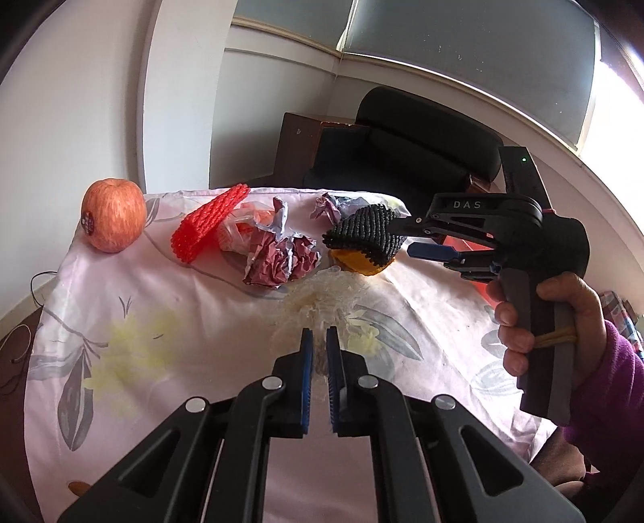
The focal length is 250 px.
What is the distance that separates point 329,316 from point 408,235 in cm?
11.2

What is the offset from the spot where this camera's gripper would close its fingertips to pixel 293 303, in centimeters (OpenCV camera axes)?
(-1.7, -1.4, 3.1)

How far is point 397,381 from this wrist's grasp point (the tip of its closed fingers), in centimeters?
9.6

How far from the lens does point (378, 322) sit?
225mm

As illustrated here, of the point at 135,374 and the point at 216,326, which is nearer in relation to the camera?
the point at 135,374

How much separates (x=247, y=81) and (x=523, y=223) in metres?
1.29

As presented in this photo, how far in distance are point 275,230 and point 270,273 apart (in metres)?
0.04

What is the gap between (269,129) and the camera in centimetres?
122.7

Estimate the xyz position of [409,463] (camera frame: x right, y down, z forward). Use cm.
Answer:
(2.1, 4.5, 4.3)

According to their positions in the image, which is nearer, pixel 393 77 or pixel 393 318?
pixel 393 318

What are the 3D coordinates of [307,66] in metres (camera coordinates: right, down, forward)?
(-0.072, -1.206, 1.083)

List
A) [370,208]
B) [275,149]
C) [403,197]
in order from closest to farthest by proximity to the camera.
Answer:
[370,208] < [403,197] < [275,149]

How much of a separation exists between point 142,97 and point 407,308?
0.87 metres

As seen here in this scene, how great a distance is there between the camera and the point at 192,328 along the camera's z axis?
6.78 inches

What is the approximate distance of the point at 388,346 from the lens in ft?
0.68

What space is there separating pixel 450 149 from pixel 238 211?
1184 mm

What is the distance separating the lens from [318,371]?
0.14 meters

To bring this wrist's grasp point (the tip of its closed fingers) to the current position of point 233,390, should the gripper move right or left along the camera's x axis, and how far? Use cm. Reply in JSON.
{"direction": "left", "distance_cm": 5.8}

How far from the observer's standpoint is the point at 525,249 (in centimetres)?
12.9

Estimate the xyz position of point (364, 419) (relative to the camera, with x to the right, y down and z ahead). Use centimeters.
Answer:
(1.4, 4.6, 6.6)

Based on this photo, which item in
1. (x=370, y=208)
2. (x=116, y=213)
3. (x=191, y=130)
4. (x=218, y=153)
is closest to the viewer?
(x=116, y=213)

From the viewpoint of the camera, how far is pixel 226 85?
2.748ft

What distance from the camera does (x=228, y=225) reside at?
0.21 meters

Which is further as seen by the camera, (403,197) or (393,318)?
(403,197)

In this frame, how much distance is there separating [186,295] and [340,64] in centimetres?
172.6

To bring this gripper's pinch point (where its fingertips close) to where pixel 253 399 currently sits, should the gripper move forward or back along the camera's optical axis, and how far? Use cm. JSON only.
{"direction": "back", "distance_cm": 6.2}

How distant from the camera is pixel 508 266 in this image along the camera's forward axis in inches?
5.67
